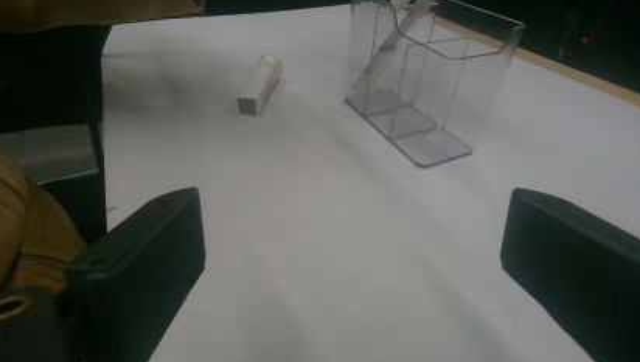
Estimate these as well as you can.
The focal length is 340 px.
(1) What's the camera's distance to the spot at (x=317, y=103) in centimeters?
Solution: 33.6
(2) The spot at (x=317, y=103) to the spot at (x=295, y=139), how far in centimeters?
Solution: 6.7
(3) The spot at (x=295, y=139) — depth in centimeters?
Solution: 28.7
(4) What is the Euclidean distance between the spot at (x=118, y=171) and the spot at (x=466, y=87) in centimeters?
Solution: 25.1
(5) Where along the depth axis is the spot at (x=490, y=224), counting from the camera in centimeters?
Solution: 22.3
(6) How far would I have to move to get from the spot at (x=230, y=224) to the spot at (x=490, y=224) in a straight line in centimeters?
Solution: 16.8
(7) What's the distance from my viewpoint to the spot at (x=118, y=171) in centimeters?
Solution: 24.3
